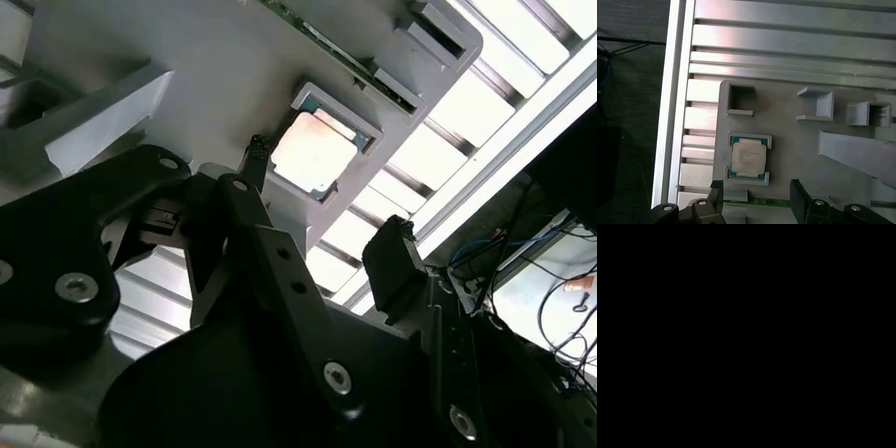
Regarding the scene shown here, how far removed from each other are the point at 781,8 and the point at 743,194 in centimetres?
26.4

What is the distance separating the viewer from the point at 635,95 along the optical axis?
112.8 centimetres

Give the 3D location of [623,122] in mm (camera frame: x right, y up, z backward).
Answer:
(-746, -52, -1116)

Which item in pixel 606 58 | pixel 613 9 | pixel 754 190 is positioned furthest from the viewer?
pixel 613 9

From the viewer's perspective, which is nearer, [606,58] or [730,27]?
[730,27]

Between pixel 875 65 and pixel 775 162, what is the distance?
19.9 cm

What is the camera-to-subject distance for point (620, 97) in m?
1.13

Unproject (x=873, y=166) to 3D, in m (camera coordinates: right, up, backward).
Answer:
(0.096, -0.040, -0.138)

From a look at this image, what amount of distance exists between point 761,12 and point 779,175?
232mm

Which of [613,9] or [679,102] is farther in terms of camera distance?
[613,9]

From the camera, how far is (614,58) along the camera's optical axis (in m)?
1.14

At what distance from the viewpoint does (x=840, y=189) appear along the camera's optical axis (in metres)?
0.25

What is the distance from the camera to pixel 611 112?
3.678 ft

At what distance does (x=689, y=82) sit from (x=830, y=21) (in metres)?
0.22

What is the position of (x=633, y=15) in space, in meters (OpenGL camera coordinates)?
(-0.705, 0.620, -1.155)

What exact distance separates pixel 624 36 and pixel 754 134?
129.7 centimetres

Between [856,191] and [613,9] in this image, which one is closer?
[856,191]

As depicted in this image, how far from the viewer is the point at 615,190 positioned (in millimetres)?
1094

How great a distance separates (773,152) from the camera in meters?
0.25

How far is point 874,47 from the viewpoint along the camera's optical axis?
264 millimetres

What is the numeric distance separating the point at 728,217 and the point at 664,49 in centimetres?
114.9

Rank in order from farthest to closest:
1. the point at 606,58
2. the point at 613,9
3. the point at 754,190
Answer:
the point at 613,9 > the point at 606,58 > the point at 754,190

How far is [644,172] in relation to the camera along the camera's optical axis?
3.602 feet
